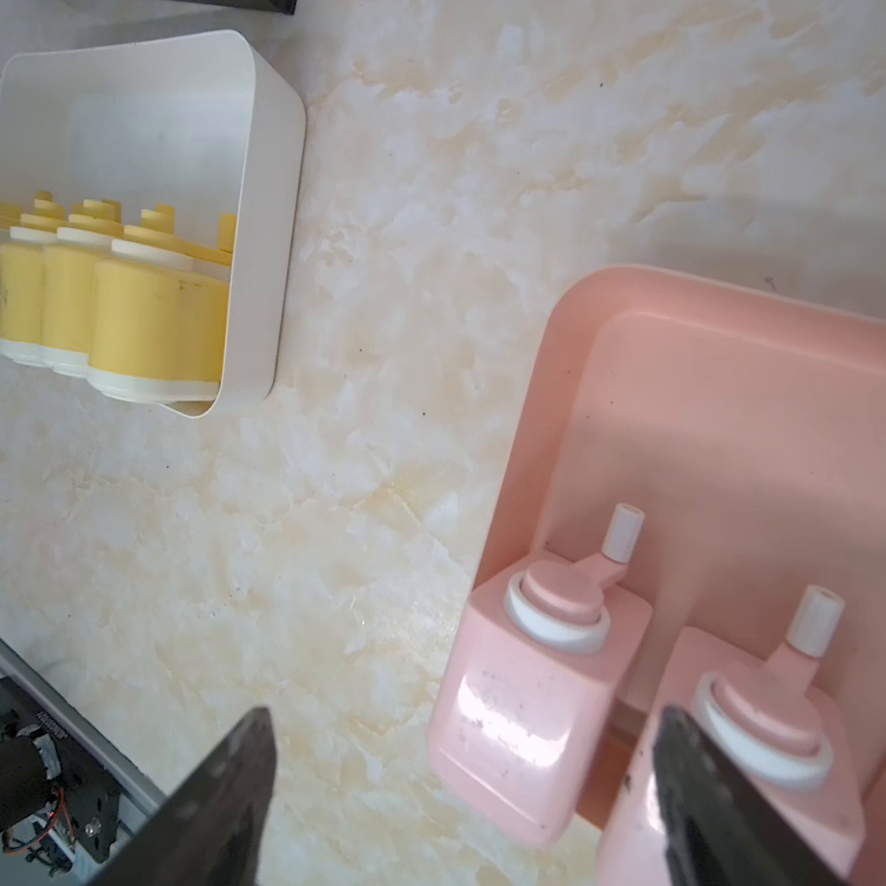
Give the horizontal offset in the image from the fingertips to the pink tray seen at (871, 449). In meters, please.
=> 0.138 m right, approximately.
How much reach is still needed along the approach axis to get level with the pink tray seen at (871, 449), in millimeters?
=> 99 mm ahead.
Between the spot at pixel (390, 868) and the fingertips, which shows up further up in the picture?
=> The fingertips are further up in the picture.
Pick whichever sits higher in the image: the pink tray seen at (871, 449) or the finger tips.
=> In the image, the pink tray seen at (871, 449) appears higher than the finger tips.
